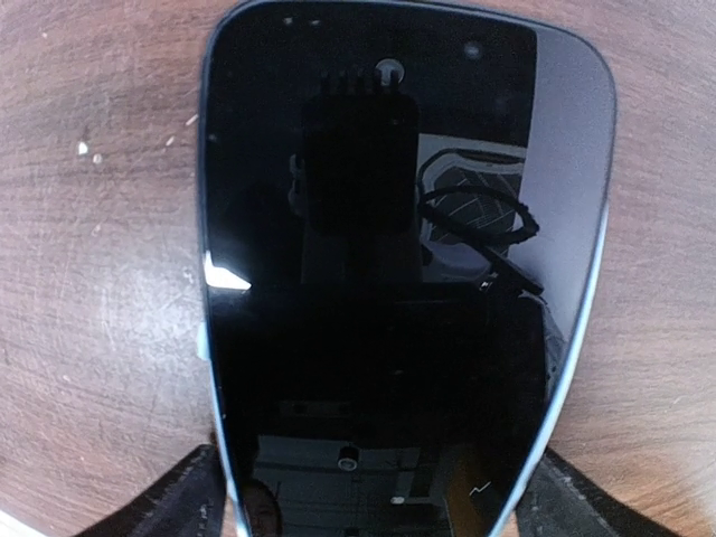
How much distance separates the camera from pixel (366,426) in centimeters? Number only. -> 8.4
Need depth of pixel (431,445) from the camera. Report lengths in centimeters. Number only. -> 8.6
How far is pixel (606,204) from me, looking through this camera in centimeters? Number only. -> 7.6
Please report the distance between the lens and pixel (330,368). Report lengths in centimeters. Number only. -> 8.1
Guess how far pixel (429,212) is from the lens. Report lengths in centimeters. Number only. -> 7.4
Range to pixel (383,288) in centimeters? Number only. -> 7.8
How far is pixel (423,274) from me, looking through this camera in centimeters? Number only. -> 7.7
